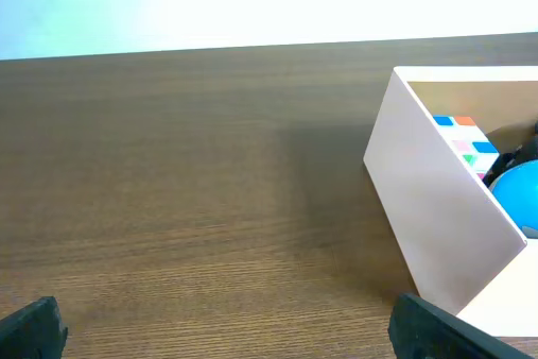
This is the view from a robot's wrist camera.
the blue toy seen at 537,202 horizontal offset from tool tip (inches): 6.3 to the right
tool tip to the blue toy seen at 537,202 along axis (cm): 8.6
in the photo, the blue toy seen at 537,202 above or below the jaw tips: above
